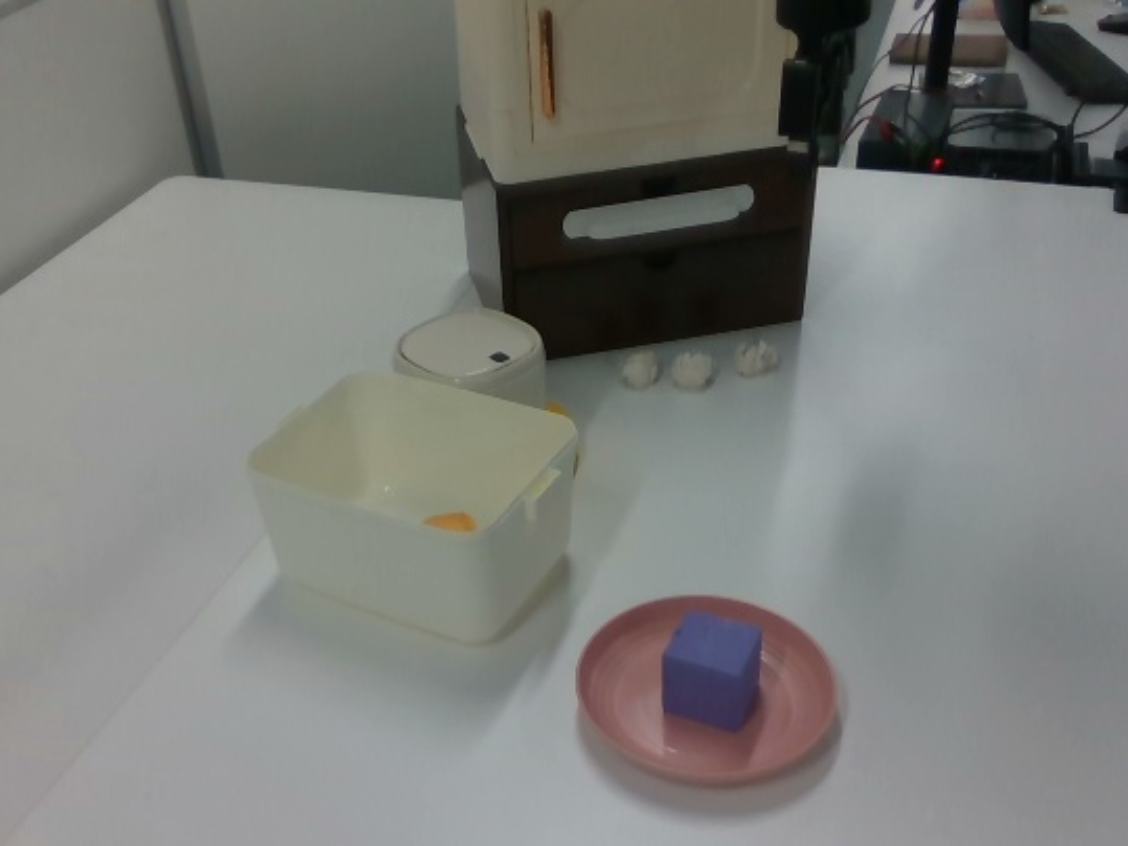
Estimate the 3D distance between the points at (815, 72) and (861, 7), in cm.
6.4
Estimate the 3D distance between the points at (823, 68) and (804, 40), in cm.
2.7
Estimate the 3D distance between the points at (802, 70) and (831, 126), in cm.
14.4
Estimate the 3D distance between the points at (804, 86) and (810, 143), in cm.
5.9
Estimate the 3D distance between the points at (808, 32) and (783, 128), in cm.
7.5
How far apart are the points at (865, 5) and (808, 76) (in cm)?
7.3
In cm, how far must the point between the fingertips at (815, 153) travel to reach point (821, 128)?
4.4
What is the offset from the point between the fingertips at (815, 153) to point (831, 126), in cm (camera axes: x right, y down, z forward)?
2.1, -3.1, 2.4
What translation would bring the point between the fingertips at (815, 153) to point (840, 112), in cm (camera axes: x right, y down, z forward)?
2.5, -4.0, 1.3
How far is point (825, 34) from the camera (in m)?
1.00
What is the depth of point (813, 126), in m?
1.04
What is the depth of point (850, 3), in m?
0.99
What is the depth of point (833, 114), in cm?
112.2
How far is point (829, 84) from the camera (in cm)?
103.2
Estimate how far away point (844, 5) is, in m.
0.99
